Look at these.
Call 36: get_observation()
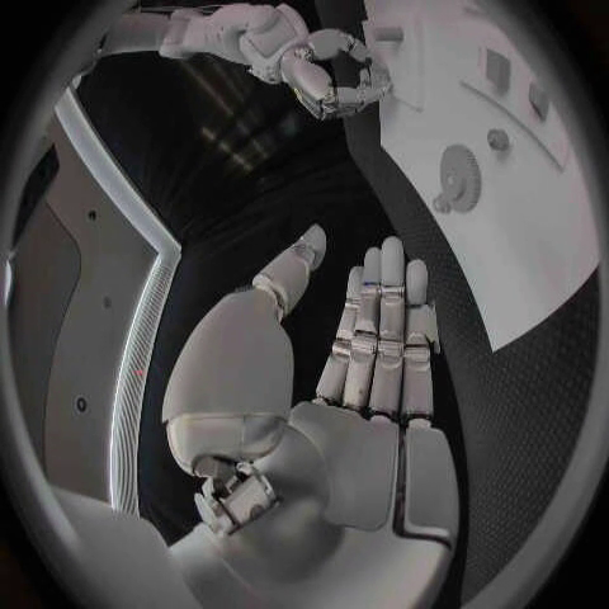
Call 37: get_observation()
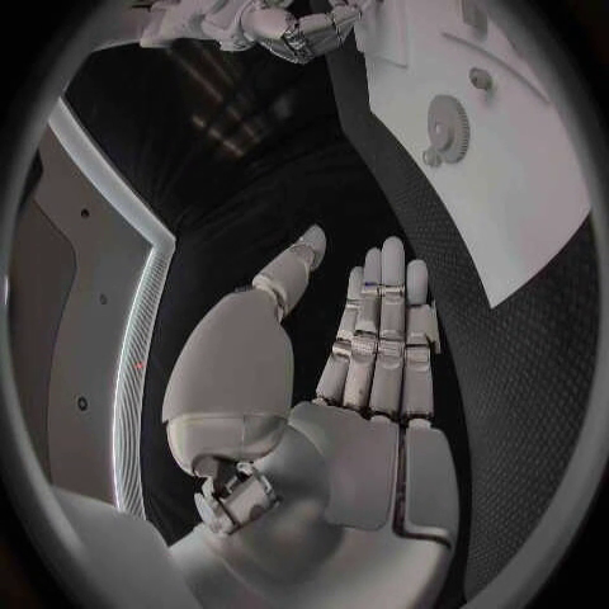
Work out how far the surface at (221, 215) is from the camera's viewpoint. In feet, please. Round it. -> 5 feet
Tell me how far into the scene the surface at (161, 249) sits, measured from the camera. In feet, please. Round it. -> 5 feet
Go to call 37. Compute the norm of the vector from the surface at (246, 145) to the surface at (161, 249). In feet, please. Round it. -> 4 feet
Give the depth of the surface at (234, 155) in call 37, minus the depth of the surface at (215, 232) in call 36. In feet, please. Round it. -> -1 foot
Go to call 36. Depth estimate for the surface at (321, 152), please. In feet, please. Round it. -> 4 feet
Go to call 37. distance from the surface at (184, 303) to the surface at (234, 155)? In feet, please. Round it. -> 4 feet
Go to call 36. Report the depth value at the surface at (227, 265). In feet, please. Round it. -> 4 feet
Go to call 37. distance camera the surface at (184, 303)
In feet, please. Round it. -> 4 feet
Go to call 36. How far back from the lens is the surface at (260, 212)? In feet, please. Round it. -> 4 feet
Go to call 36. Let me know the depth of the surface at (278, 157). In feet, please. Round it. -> 4 feet
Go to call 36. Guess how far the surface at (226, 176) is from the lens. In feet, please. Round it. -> 4 feet
